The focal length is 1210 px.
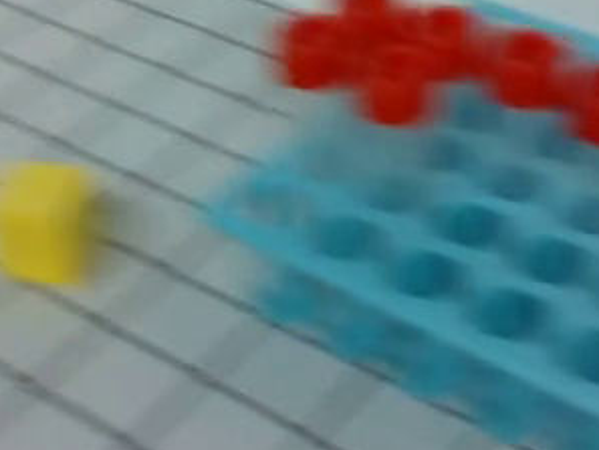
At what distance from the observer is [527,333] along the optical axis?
0.414 m

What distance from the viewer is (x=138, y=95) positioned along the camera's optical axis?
23.83 inches

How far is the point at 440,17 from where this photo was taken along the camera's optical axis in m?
0.495

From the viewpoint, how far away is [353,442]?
0.433m

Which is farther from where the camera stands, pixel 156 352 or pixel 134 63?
pixel 134 63

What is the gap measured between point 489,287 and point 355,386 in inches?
2.71

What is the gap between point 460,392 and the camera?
0.436 metres

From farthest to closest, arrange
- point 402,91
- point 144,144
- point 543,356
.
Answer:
point 144,144 > point 402,91 > point 543,356

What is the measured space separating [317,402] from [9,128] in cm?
22.8

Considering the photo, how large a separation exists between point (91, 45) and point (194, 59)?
0.057 metres

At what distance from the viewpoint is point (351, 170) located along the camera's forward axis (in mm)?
462

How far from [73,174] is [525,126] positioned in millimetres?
181

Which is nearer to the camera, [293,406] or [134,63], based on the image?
[293,406]

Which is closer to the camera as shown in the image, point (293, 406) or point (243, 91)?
point (293, 406)

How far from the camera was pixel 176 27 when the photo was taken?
2.147ft

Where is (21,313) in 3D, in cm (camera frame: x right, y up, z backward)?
(-11.1, -3.6, -48.7)

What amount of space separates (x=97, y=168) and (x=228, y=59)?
109 mm

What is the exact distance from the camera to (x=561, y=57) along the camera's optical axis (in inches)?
18.91

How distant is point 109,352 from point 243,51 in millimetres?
223

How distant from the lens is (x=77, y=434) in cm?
43.8

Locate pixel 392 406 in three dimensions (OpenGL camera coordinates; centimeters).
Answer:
(3.4, -6.7, -44.7)

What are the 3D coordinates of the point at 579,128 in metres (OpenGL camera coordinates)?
(0.108, 0.037, -0.469)

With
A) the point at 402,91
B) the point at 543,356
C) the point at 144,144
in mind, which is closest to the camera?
the point at 543,356
